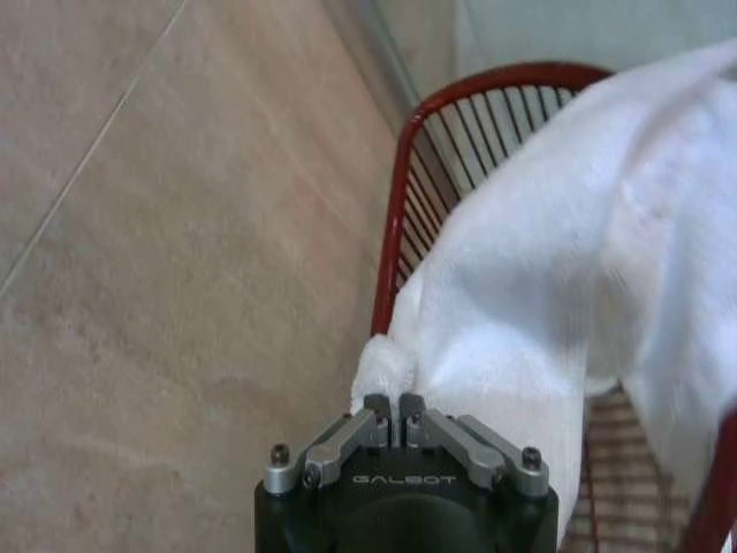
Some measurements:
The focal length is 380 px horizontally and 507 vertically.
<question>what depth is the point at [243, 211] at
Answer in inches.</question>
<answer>10.9 inches.</answer>
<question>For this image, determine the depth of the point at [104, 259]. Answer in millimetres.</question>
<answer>192 millimetres.</answer>
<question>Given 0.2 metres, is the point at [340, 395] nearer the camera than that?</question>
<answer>No.</answer>
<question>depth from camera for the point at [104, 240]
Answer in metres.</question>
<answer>0.194 metres.</answer>
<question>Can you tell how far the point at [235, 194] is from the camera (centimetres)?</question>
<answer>27.3 centimetres.</answer>
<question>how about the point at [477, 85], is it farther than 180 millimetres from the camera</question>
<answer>Yes.</answer>
